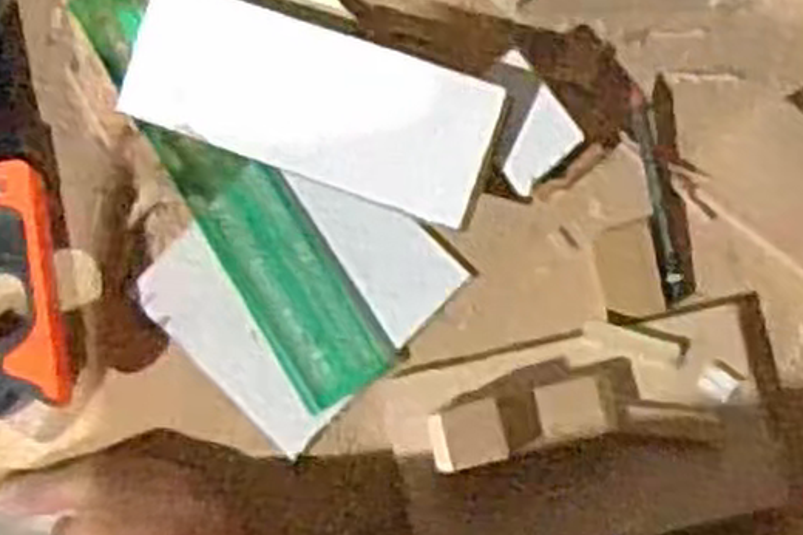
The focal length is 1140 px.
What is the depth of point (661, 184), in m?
0.56
